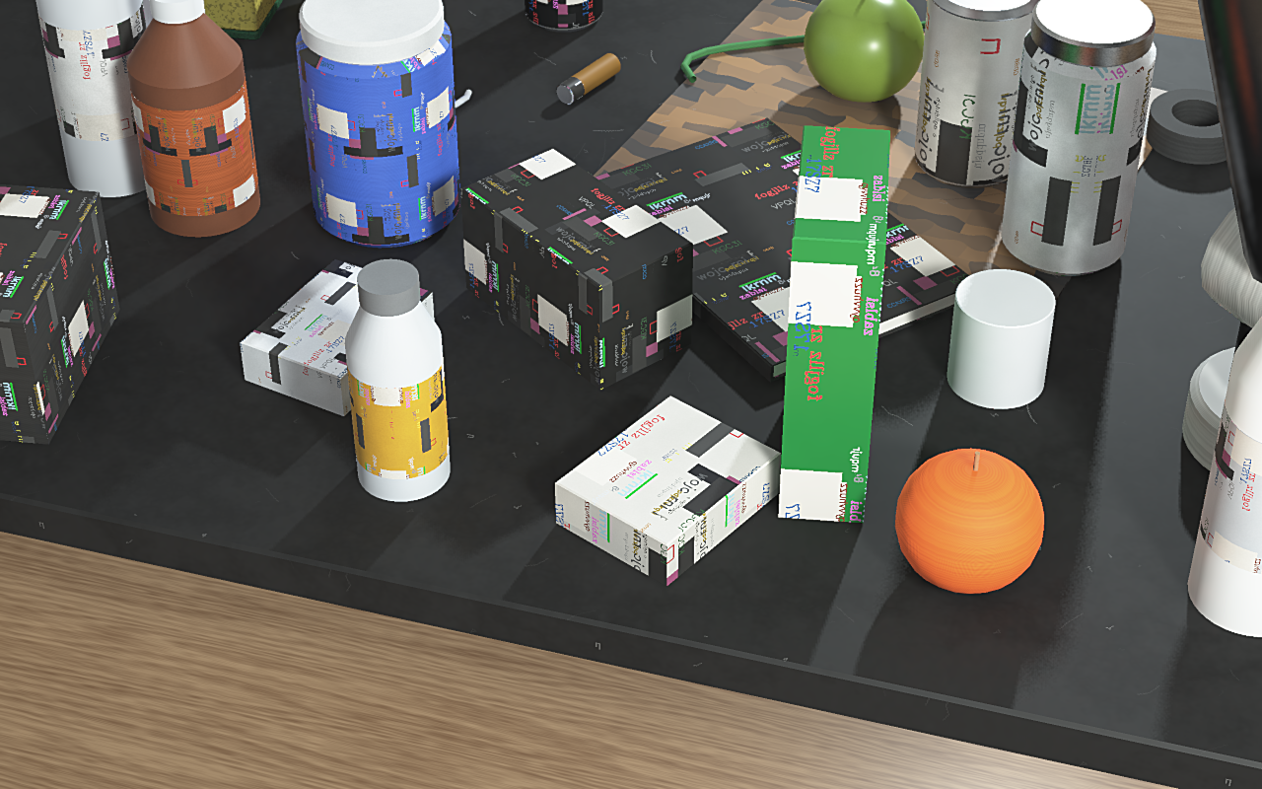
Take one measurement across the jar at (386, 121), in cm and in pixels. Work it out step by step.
True size ~ 8.6 cm
Endpoints: (304, 126), (455, 117)
Apparent size = sqrt((455 - 304)**2 + (126 - 117)**2) = 151 px
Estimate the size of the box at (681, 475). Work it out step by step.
True size ~ 9.6 cm
Endpoints: (597, 546), (736, 430)
Apparent size = sqrt((736 - 597)**2 + (546 - 430)**2) = 181 px
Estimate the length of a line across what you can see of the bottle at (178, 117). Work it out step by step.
True size ~ 6.5 cm
Endpoints: (136, 123), (248, 109)
Apparent size = sqrt((248 - 136)**2 + (123 - 109)**2) = 113 px
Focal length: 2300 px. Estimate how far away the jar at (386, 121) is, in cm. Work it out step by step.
Distance from the camera = focal length * true size / apparent size = 2300 * 8.6 / 151 = 131.0 cm
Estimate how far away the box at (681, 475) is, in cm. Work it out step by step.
Distance from the camera = focal length * true size / apparent size = 2300 * 9.6 / 181 = 122.0 cm
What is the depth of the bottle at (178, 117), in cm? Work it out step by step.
Distance from the camera = focal length * true size / apparent size = 2300 * 6.5 / 113 = 132.3 cm
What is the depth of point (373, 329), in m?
1.118
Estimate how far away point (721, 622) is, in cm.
110.5
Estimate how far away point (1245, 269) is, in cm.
113.1
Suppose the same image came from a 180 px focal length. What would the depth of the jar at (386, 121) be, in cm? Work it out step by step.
Distance from the camera = focal length * true size / apparent size = 180 * 8.6 / 151 = 10.3 cm
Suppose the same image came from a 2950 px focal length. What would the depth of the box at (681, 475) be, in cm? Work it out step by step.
Distance from the camera = focal length * true size / apparent size = 2950 * 9.6 / 181 = 156.5 cm
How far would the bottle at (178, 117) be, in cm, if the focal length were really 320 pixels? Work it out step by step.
Distance from the camera = focal length * true size / apparent size = 320 * 6.5 / 113 = 18.4 cm
